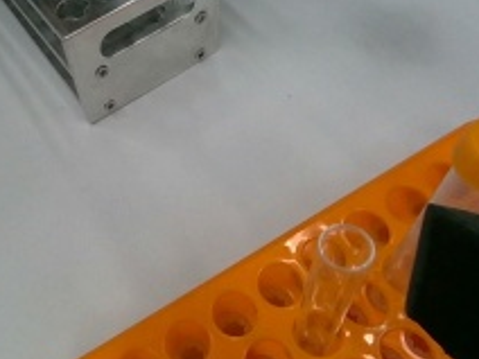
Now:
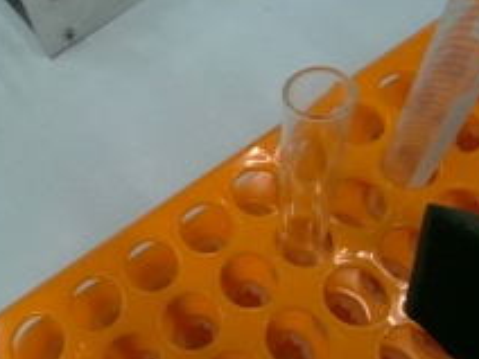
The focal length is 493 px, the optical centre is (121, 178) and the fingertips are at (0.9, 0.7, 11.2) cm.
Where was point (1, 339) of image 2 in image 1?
out of view
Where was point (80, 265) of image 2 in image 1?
[125, 337]
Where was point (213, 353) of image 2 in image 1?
out of view
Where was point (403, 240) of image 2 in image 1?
[399, 336]
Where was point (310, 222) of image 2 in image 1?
[324, 320]
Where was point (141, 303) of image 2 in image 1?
out of view
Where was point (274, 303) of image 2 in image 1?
out of view
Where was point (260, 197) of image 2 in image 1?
[283, 286]
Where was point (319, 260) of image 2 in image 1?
[330, 352]
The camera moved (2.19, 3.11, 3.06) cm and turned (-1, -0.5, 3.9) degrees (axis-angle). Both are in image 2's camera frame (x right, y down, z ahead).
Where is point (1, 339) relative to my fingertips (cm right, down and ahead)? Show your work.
In image 1: out of view, so can't triangulate
Depth by eye ≈ 16.2 cm
Right of the camera = (x - centre x) * depth / focal length = (1 - 121) * 16.2 / 493 = -3.9 cm
Down from the camera = (y - centre y) * depth / focal length = (339 - 178) * 16.2 / 493 = 5.3 cm
Offset = (right, down, depth) - fingertips = (-3.9, 5.3, 16.2) - (0.9, 0.7, 11.2) = (-4.8, 4.6, 5.0) cm
If I closed now, would that point be between the fingertips? no
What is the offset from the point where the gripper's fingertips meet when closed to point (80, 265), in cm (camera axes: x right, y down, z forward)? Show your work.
In image 1: (125, 337)
Lens distortion: small
With the camera's turn undone = (125, 337) rotated by (1, 0.5, -3.9) degrees = (140, 327)
Shift in y = 327 - 265 = 62 px
Pixels from centre = 327 - 178 = 149 px
Depth = (focal length * move down - pixels from centre * move ahead) / shift = (493 * 3.11 - 149 * 3.06) / 62 = (1533.23 - 455.94) / 62 = 1077.29 / 62 = 17.4 cm
Right of the camera = (x - centre x) * depth / focal length = (80 - 121) * 17.4 / 493 = -1.4 cm
Down from the camera = (y - centre y) * depth / focal length = (265 - 178) * 17.4 / 493 = 3.1 cm
Offset = (right, down, depth) - fingertips = (-1.4, 3.1, 17.4) - (0.9, 0.7, 11.2) = (-2.3, 2.4, 6.2) cm
If I closed now, would that point be between the fingertips? no
